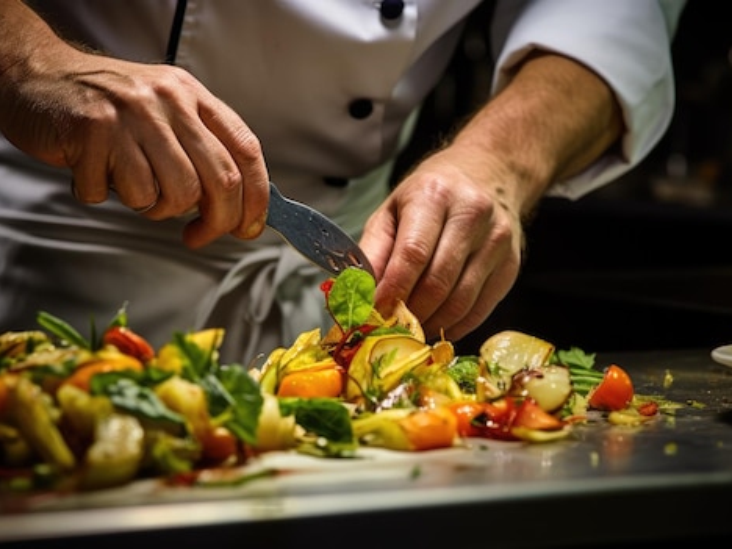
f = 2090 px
Question: Estimate the real-world distance between the surface at (232, 16) and the knife at (315, 235). [m] Just the number.
Answer: 0.31

Question: How far does the camera sit from the knife (m)? Just the number.
Answer: 1.30

Question: How far back from the lens is the surface at (138, 107) (m)? Just the number.
Answer: 1.21

Question: What's the depth of the surface at (324, 58) in this frame (m)? Just the number.
Answer: 1.57

Question: Estimate the camera's range to the surface at (232, 16). [m] Just the number.
Answer: 1.55

Question: How far off is the surface at (624, 139) from whoever took this picture (m)? Just the number.
Answer: 1.63

Question: Measure the surface at (624, 139) to the surface at (324, 58), straight line. [m] Just the number.
Answer: 0.25

